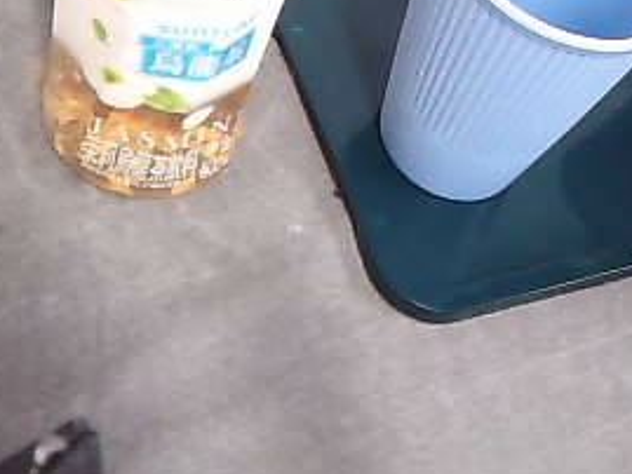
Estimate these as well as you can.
Estimate the distance from the camera to the spot at (205, 1). Report lengths in cm.

27.6

What's the spatial distance between the spot at (616, 470) and the spot at (630, 3) (cm)?

15.5

Does the gap between the lens and the spot at (482, 172) exceed 26 cm?

Yes.

The spot at (473, 456) — depth (cm)?

34.3

Of the two, the spot at (546, 202) and the spot at (217, 127), which one is farther back?

spot at (546, 202)

How far back from the lens is the spot at (616, 470) (cm)?

35.0

Find the distance between the spot at (482, 172) and the spot at (217, 127). Report lengths in cm.

9.1

